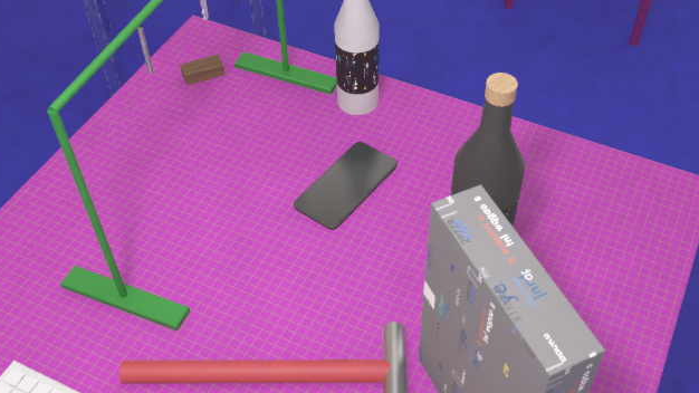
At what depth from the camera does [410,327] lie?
99.4 centimetres

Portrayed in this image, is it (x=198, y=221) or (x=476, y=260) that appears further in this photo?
(x=198, y=221)

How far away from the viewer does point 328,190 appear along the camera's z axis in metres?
1.124

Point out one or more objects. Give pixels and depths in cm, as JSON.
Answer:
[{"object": "bottle", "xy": [356, 44], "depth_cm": 113.0}, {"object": "phone", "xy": [345, 185], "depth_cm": 112.9}, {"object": "block", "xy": [202, 69], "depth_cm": 126.7}]

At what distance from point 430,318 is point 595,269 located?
27.9 cm

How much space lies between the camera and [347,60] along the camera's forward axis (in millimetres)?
1155

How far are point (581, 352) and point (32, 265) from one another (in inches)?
27.63

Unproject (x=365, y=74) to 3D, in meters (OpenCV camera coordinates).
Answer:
(0.023, -0.168, 1.173)

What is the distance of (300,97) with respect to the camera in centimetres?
125.4

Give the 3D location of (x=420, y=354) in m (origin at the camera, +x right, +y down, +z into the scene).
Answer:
(0.080, 0.177, 0.953)

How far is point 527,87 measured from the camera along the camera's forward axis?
2.286m

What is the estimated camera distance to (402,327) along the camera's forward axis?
968 mm

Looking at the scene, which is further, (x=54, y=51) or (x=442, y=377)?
(x=54, y=51)

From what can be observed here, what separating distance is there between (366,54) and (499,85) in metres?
0.359

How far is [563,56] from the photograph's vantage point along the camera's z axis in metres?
2.368

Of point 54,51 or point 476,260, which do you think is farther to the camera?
point 54,51

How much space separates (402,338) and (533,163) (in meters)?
0.346

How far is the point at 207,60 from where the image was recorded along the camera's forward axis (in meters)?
1.281
